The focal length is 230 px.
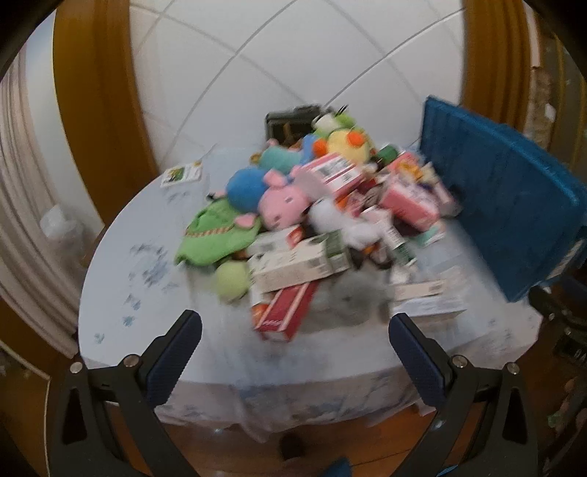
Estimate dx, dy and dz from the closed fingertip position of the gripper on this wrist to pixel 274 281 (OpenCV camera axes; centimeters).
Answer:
(-2.6, 1.5, 20.0)

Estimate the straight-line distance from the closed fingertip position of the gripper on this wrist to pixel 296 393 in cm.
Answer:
23.5

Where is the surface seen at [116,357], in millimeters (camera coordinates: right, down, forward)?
(-323, 202, 285)

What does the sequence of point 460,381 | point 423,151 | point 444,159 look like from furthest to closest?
point 423,151
point 444,159
point 460,381

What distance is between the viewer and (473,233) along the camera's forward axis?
44.4 centimetres

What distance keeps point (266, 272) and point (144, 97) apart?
0.970 m

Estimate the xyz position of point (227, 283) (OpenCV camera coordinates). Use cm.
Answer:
(-10.6, 5.9, 35.6)

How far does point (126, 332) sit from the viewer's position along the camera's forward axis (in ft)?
1.062

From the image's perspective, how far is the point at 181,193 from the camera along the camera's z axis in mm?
668

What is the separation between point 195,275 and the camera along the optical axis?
1.383 ft

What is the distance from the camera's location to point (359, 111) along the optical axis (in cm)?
80.8

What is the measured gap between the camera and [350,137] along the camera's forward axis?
488 millimetres

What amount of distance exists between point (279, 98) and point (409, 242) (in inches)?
28.76

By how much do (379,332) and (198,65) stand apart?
1.038 m

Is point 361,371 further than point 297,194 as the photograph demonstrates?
No

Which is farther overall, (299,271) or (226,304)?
(226,304)

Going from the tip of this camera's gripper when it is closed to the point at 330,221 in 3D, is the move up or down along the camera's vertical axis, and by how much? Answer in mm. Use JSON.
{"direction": "up", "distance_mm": 77}

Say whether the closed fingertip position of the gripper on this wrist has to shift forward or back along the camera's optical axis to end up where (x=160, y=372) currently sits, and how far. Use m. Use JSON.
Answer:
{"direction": "back", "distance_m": 0.066}

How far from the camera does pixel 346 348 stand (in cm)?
31.0

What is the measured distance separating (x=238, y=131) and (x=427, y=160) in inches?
29.09

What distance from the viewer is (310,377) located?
0.927 feet

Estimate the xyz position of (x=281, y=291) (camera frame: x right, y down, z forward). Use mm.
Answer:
(-16, 66, 336)

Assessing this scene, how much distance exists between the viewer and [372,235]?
365mm

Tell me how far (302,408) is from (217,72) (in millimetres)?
1058

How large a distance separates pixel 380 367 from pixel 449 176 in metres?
0.503

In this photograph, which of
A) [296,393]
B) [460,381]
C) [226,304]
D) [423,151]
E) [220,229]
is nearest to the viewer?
[460,381]

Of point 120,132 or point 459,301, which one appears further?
point 120,132
